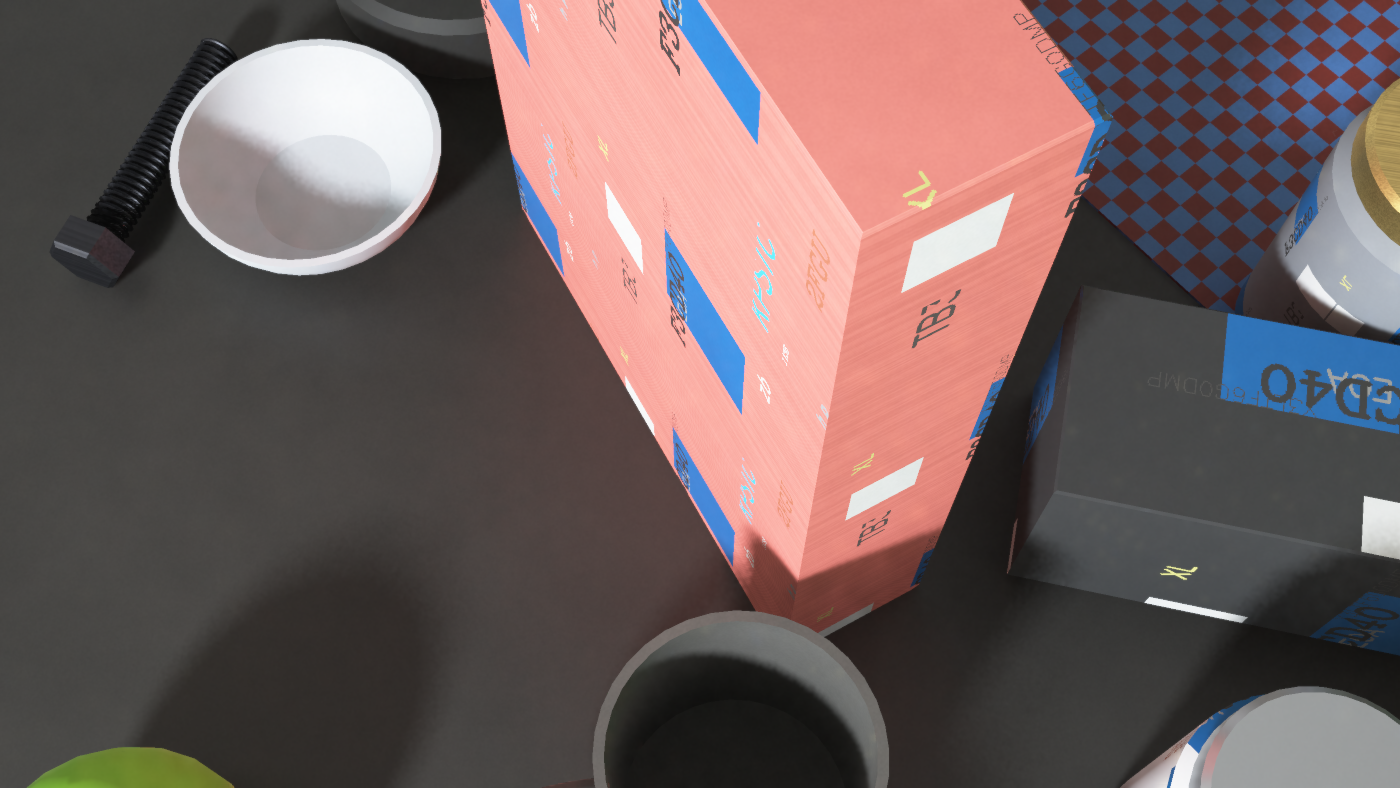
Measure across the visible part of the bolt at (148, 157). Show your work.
Actual size ~ 10.6 cm
Opposite edges: (76, 275), (221, 42)
Size in pixels = sqrt((221 - 76)**2 + (275 - 42)**2) = 274 px
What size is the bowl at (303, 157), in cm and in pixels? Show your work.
Actual size ~ 9.6 cm
Opposite edges: (170, 157), (440, 157)
Size in pixels = 440 - 170 = 270 px
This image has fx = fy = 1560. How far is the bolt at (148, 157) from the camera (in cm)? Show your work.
Depth = focal length * actual size / size in pixels = 1560 * 10.6 / 274 = 60.4 cm
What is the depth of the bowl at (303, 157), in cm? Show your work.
Depth = focal length * actual size / size in pixels = 1560 * 9.6 / 270 = 55.5 cm
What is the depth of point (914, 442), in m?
0.38
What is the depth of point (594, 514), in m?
0.54
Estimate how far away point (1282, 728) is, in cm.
38.9
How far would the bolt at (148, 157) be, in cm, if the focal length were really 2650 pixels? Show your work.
Depth = focal length * actual size / size in pixels = 2650 * 10.6 / 274 = 102.5 cm
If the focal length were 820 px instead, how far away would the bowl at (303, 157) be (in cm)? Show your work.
Depth = focal length * actual size / size in pixels = 820 * 9.6 / 270 = 29.2 cm
